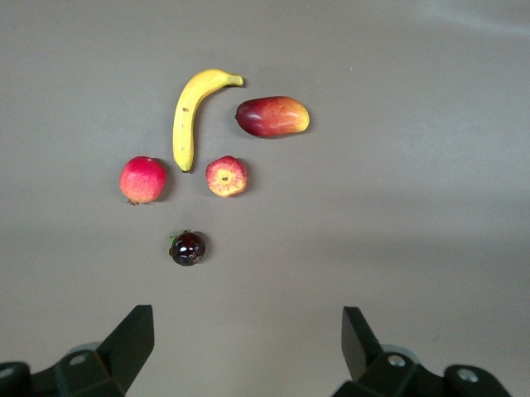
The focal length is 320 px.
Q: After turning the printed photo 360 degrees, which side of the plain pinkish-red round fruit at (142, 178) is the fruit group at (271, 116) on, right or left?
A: right
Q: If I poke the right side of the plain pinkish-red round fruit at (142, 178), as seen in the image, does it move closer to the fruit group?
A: no
